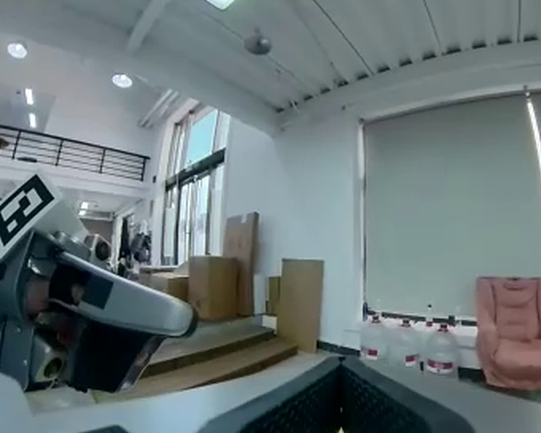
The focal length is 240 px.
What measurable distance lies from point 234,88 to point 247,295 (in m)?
2.312

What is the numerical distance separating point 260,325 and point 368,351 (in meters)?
1.263

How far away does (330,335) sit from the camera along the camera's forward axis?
2.178 meters

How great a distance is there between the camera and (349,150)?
2.414 metres

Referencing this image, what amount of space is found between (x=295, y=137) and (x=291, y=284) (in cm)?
177.2

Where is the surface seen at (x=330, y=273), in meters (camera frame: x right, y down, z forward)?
(0.584, 0.566, 2.321)

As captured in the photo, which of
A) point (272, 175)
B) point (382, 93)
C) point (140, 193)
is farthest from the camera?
point (140, 193)

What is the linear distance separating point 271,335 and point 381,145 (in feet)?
7.515

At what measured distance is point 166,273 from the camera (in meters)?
3.051

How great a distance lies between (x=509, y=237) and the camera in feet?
4.166

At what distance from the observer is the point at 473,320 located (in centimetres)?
135.2

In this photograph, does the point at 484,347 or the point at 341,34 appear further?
the point at 341,34

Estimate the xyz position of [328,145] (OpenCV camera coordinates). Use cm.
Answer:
(61.5, -80.0, 261.2)

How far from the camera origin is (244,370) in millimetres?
1709

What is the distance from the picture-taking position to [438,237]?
171.2 cm

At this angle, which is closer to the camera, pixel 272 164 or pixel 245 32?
pixel 245 32

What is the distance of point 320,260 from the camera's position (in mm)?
2428

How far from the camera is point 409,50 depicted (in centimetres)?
177.8

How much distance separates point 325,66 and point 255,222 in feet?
6.127

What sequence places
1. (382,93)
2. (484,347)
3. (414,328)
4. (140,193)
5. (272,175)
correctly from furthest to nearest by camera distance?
1. (140,193)
2. (272,175)
3. (382,93)
4. (414,328)
5. (484,347)

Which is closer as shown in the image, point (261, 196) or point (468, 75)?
point (468, 75)

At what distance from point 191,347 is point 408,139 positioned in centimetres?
271.3

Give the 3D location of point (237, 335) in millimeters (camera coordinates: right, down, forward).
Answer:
(-354, 1114, 2201)
